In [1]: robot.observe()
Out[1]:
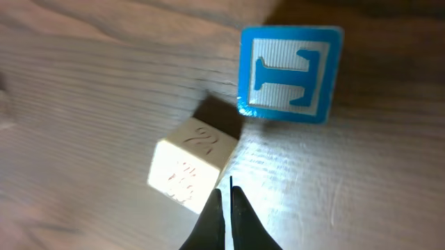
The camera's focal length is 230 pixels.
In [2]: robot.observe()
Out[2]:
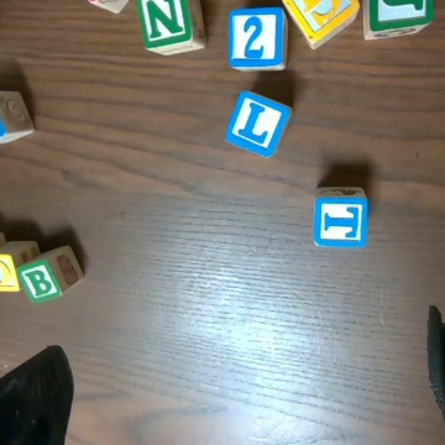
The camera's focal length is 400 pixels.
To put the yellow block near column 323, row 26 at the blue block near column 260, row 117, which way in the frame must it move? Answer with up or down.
down

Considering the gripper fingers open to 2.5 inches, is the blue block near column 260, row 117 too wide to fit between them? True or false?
false

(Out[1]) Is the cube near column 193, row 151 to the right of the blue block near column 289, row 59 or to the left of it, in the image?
left

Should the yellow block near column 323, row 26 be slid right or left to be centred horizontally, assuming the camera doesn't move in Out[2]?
left

